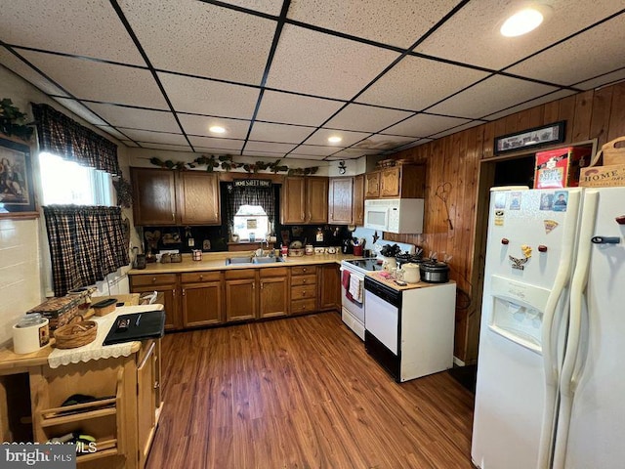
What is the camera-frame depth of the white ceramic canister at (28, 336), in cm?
137.4
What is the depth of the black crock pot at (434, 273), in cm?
260.0
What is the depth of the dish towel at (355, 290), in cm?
324.2
